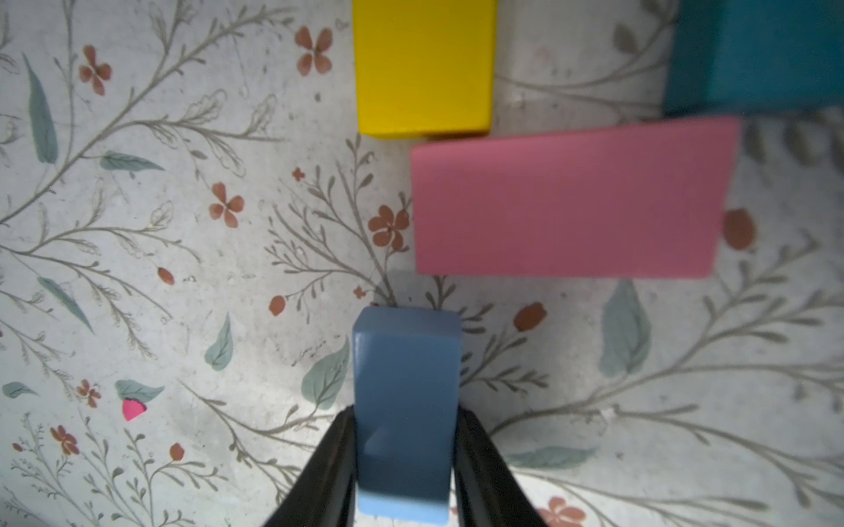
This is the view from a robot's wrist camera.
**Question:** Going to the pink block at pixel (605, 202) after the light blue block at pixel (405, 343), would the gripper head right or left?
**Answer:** right

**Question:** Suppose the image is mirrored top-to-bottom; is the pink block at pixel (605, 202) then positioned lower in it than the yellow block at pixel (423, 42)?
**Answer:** no

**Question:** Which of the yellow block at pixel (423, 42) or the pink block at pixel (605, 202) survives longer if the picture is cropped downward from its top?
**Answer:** the pink block

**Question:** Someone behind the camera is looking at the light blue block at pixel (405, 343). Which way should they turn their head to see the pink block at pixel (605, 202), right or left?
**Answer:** right

